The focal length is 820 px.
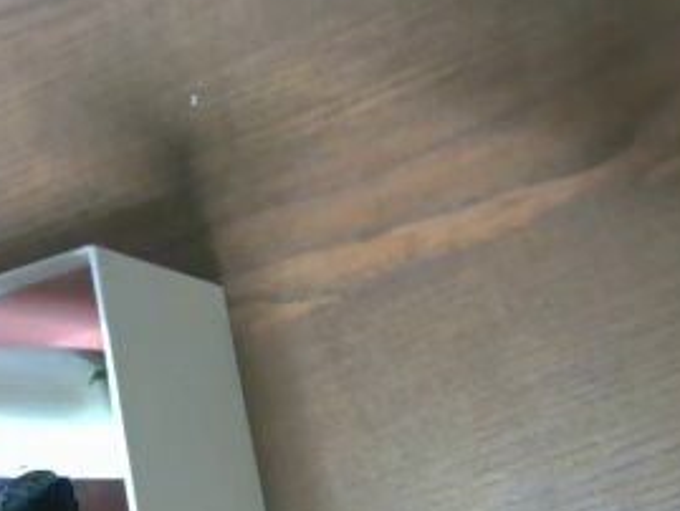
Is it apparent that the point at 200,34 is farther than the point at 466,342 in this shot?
Yes

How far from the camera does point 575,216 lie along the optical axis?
0.331m

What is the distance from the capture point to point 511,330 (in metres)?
0.331

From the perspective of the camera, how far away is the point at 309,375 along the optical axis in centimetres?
35.9

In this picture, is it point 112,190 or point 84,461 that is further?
point 112,190

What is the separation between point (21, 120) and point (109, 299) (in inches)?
7.41

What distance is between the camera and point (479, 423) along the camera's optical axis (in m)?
0.329

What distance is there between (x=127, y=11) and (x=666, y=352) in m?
0.310

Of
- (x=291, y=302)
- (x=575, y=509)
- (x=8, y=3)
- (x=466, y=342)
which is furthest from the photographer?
(x=8, y=3)

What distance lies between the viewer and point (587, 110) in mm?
338

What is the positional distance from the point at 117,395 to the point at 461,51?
0.204 metres

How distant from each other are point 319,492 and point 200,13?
9.29 inches

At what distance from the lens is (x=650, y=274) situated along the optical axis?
1.034ft

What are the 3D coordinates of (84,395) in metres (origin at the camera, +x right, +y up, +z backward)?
(-0.079, -0.045, -0.275)

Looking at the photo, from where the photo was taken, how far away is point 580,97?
340 mm

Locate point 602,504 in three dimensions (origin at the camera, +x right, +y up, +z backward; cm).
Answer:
(10.1, -9.6, -30.5)

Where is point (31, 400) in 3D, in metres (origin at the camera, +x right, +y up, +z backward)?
(-0.087, -0.042, -0.251)

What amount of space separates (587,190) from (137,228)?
0.689ft

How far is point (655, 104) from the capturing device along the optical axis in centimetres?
32.8

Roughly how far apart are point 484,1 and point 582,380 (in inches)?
6.87

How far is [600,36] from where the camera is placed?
34.2 cm

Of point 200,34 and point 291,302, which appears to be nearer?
point 291,302

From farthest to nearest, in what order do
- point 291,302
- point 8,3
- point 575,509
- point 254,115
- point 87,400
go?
1. point 8,3
2. point 254,115
3. point 291,302
4. point 575,509
5. point 87,400
